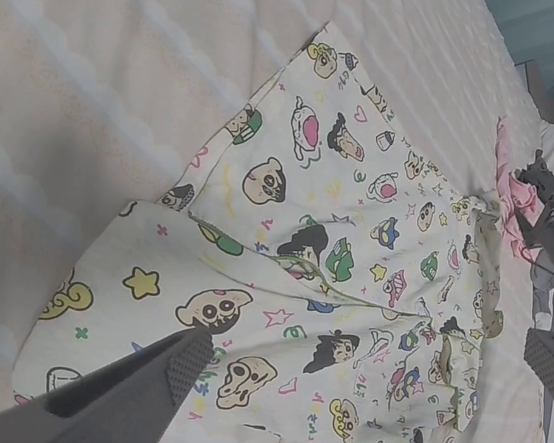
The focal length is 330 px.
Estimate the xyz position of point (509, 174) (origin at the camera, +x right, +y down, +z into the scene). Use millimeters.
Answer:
(583, -106, 701)

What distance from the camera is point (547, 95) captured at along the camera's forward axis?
1.34m

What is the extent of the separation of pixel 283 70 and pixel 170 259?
0.20 meters

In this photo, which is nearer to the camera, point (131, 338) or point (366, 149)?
point (131, 338)

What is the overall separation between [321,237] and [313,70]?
6.67 inches

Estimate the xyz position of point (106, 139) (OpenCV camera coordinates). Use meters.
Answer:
(-0.113, -0.049, 0.211)

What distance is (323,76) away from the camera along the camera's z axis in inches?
12.91

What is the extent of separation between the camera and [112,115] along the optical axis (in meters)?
0.21

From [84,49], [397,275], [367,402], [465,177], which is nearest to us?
[84,49]

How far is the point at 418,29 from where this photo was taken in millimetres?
491

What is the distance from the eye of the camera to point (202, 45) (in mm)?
252

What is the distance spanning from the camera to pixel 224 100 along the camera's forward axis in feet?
0.86

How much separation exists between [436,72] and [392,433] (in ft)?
1.90

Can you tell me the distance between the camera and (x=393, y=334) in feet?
1.21

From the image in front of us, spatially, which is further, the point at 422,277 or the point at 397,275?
the point at 422,277

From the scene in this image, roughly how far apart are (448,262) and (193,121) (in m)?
0.43

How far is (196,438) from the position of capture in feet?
0.76

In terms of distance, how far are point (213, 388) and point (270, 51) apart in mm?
285

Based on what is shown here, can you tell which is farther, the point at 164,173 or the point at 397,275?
the point at 397,275

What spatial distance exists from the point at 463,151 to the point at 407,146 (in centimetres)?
22.3

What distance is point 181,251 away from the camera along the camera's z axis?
22.8 centimetres

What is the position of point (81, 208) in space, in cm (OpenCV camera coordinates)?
(-12.2, -0.5, 20.2)

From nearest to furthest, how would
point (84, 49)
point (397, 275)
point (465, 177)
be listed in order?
point (84, 49), point (397, 275), point (465, 177)
